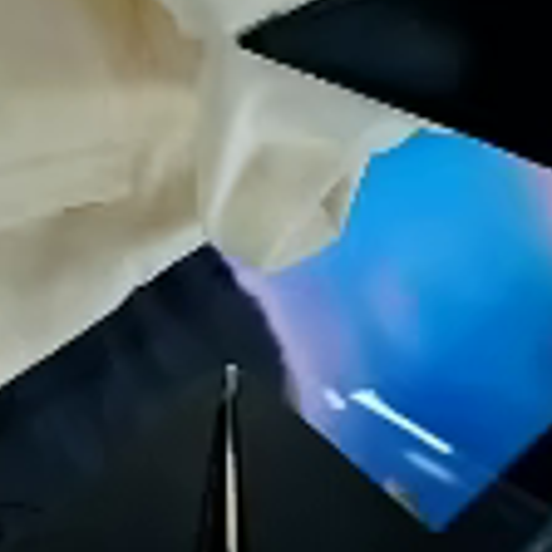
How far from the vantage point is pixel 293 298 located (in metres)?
0.500

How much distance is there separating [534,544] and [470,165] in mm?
203

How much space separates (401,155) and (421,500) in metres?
0.162

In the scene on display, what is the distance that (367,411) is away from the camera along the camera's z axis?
0.531m

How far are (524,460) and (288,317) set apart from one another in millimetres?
178

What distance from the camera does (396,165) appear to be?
0.536 meters

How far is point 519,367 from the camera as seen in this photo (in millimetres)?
598

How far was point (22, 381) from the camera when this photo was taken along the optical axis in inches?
16.57

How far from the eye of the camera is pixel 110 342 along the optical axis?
17.49 inches

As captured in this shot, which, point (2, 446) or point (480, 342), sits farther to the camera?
point (480, 342)

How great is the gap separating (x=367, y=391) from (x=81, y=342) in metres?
0.149

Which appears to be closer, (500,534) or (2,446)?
(2,446)

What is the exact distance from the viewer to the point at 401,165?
1.763 ft

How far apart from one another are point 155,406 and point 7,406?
62 mm

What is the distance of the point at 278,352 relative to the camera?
49.6 cm

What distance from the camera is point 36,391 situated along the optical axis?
42.5cm

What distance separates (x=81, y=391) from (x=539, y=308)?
26.6 centimetres

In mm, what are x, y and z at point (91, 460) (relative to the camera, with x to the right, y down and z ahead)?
(-68, 69, 439)

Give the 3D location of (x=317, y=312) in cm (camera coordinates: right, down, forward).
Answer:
(1.8, 1.6, 50.9)

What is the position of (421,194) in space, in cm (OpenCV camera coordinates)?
(6.7, -3.7, 54.6)
